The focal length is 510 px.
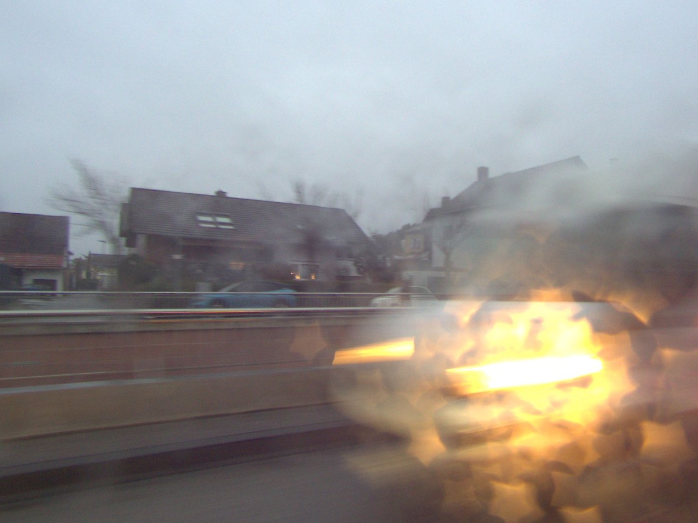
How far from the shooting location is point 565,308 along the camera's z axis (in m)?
3.42

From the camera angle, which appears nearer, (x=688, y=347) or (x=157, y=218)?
(x=688, y=347)

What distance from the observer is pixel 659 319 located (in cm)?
320

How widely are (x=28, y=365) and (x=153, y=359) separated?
264 cm

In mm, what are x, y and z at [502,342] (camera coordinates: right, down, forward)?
(1055, 536, 3467)

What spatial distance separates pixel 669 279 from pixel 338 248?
120ft

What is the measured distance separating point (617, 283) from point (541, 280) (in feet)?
2.30

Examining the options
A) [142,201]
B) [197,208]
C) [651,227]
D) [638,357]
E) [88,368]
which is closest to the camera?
[638,357]

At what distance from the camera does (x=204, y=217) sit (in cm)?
3512

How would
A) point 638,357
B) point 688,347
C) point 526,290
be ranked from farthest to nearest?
point 526,290
point 688,347
point 638,357

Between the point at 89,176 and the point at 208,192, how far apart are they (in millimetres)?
26334

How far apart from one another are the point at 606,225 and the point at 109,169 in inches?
536

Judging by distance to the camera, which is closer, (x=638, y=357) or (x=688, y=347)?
(x=638, y=357)

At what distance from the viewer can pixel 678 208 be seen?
146 inches

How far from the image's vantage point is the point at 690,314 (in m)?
3.33

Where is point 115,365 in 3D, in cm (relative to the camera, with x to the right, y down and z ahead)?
(-568, 243, 1224)

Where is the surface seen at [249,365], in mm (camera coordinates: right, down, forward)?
(-2757, 2754, 13886)

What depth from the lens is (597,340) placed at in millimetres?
3140

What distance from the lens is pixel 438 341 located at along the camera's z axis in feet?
13.4

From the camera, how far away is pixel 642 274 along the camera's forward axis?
3544 mm

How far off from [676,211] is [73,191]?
13.8m

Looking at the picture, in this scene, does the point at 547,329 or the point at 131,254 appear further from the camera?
the point at 131,254

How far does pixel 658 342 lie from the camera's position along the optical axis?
3178mm
